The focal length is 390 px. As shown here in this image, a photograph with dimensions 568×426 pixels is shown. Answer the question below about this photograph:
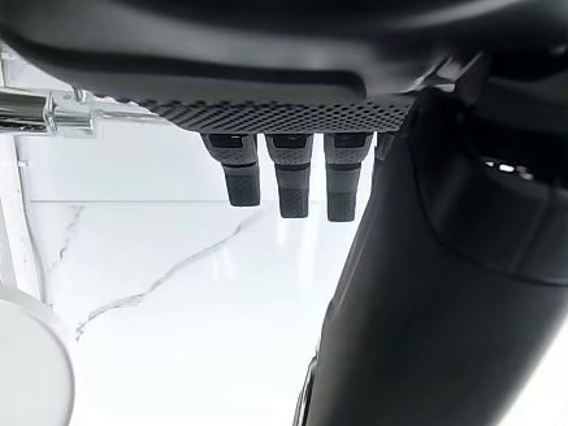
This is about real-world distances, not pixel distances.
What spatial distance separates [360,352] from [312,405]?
0.084ft

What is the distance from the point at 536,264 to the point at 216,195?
579 millimetres

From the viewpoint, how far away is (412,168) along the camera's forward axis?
6.2 centimetres

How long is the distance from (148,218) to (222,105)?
553mm

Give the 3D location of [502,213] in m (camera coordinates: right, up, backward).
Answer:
(0.032, 0.000, -0.055)

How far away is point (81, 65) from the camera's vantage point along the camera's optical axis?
0.216 ft

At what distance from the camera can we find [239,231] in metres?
0.65

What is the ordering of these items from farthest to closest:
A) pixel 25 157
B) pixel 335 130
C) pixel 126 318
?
pixel 126 318 → pixel 25 157 → pixel 335 130

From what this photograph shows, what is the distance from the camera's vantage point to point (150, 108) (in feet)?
0.27

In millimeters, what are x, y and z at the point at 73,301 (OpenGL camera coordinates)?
(-301, -128, -622)

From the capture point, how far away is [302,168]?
147mm

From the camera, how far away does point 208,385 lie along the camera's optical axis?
75.4 cm

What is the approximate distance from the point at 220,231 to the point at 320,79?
590 millimetres

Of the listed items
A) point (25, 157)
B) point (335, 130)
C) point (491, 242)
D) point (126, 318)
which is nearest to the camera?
point (491, 242)

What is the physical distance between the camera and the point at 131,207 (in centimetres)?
58.9

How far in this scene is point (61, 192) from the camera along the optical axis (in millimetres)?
556

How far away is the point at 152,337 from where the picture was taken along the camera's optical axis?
2.241 ft

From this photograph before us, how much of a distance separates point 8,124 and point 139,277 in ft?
1.01

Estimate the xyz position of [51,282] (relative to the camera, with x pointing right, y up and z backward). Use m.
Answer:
(-0.309, -0.092, -0.578)

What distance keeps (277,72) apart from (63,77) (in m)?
0.04

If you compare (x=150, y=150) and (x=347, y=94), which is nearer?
(x=347, y=94)

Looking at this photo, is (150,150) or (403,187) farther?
(150,150)
